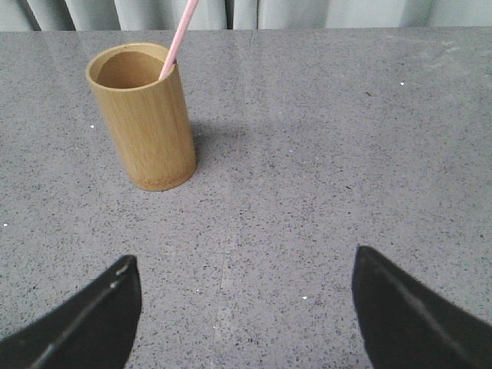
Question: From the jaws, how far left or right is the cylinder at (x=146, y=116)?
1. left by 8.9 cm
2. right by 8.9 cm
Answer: 1

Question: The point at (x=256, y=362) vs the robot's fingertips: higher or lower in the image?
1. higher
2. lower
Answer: 2

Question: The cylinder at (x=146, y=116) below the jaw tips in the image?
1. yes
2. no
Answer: 2

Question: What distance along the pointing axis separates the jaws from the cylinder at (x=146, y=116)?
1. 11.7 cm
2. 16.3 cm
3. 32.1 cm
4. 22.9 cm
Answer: 4

